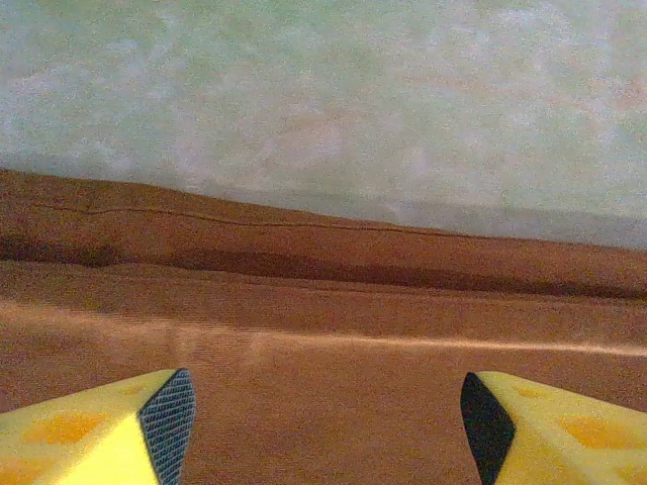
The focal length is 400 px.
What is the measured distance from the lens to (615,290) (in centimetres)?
16.0

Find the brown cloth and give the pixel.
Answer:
(324,334)

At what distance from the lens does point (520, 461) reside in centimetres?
6.9

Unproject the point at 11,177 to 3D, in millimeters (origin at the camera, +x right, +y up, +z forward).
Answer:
(-126, 26, 158)

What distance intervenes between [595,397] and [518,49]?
14.7 cm

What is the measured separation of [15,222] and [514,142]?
0.672 ft

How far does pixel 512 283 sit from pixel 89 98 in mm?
189

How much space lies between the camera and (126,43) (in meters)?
0.16

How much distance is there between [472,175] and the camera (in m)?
0.17

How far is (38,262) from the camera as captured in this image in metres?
0.15

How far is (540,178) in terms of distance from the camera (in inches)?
6.64

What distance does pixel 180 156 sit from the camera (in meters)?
0.17

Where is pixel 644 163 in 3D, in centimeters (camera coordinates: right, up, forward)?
(13.8, 3.4, 16.9)

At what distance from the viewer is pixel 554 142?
0.17m

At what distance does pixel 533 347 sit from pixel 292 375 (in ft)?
0.31
